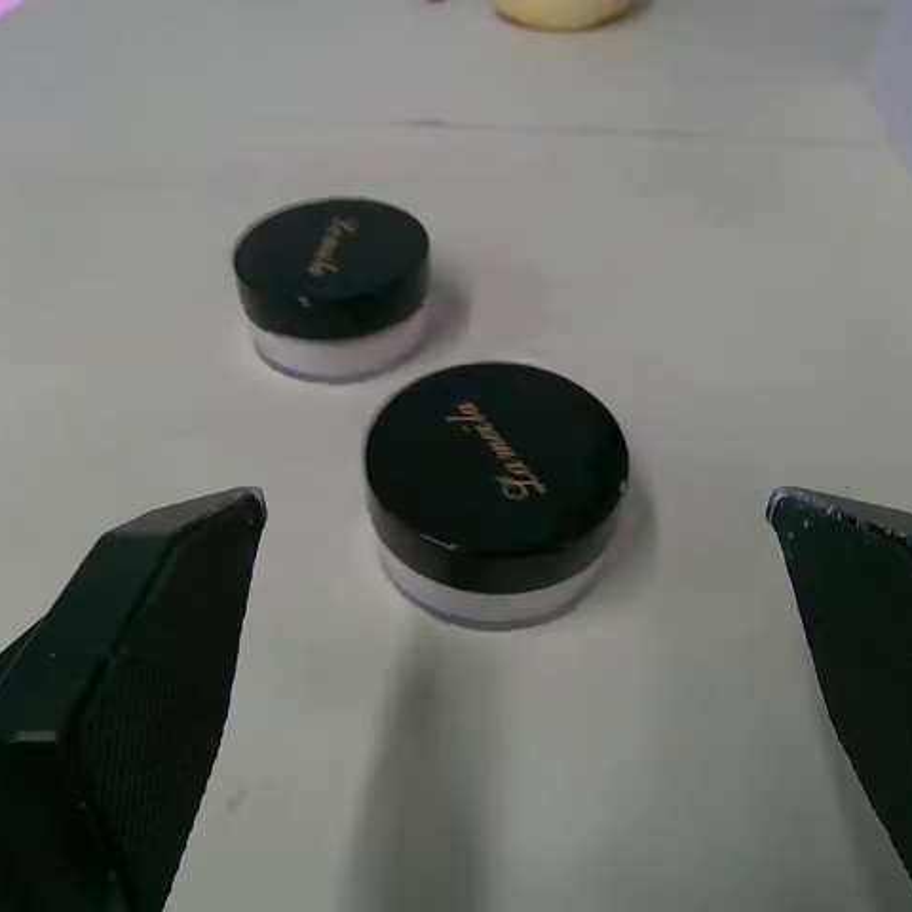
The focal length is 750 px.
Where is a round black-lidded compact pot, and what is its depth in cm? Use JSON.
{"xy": [494, 460], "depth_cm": 15.4}
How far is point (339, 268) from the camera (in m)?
0.21
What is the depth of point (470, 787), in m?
0.14
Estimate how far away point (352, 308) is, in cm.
19.9
